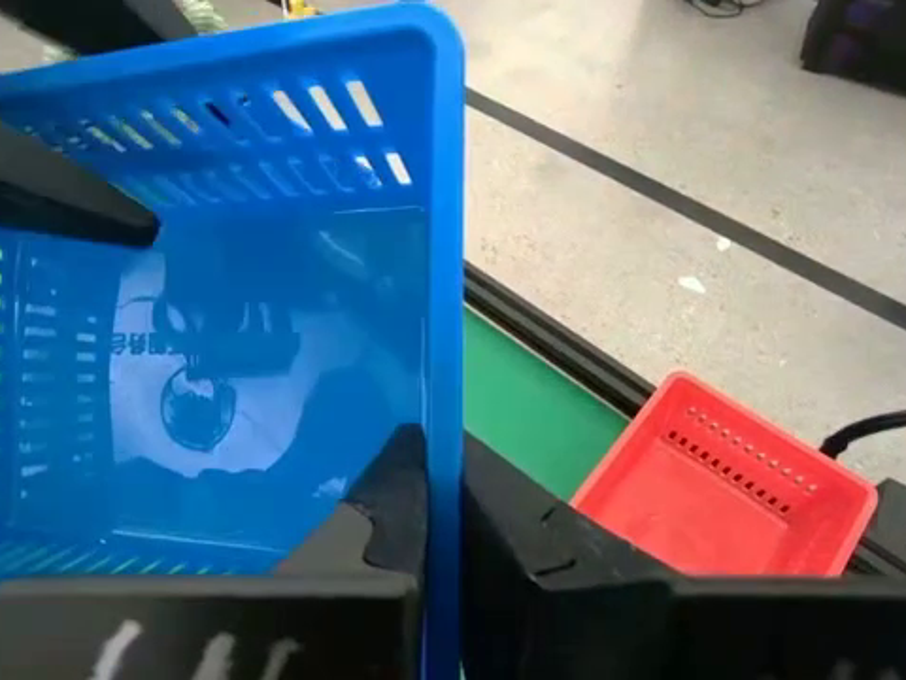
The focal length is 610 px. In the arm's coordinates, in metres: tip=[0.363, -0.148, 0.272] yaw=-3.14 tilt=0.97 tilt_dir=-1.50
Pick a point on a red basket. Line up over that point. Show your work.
Red basket: at (733, 486)
Going straight down, the gripper lands at: (426, 449)
Gap right in the picture ≈ 0.182 m
Gap up in the picture ≈ 0.093 m (measured in the arm's xy plane; from this camera angle, the point appears below the landing spot)
Picture right, in the arm's axes = (cos(yaw), sin(yaw)) = (cos(-3.14), sin(-3.14)) = (-1.000, -0.002)
Picture up, in the arm's axes = (-sin(yaw), cos(yaw)) = (0.002, -1.000)
Move = gap right · picture right + gap up · picture up = 0.182 · (-1.000, -0.002) + 0.093 · (0.002, -1.000) = (-0.182, -0.093) m
New position = tip + move = (0.363, -0.148) + (-0.182, -0.093) = (0.181, -0.241) m
Length of the move = √((-0.182)² + (-0.093)²) = 0.204 m
Already lined up (within 0.02 m)? 0.204 ≥ 0.02, so no
